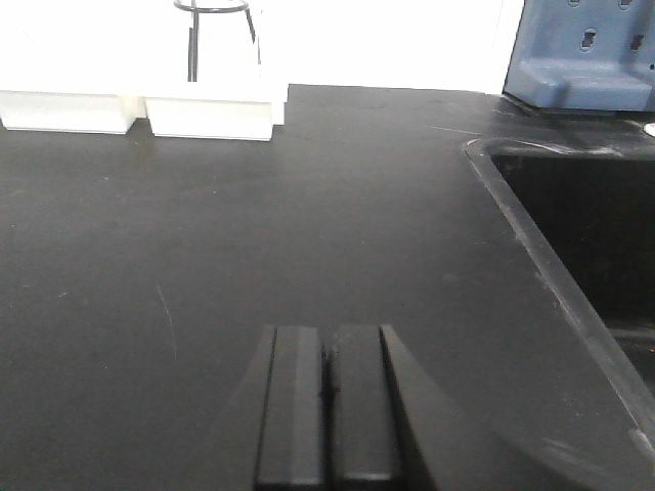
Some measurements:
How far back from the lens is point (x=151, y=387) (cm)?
27.8 cm
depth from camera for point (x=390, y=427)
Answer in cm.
8.6 cm
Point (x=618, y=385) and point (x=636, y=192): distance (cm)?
40.6 cm
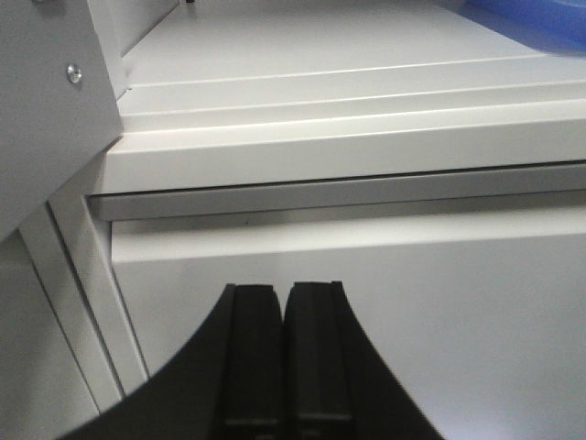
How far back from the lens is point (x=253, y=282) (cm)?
26.2 cm
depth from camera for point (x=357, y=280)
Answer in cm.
26.5 cm
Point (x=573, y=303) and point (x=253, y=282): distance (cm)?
19.2 cm
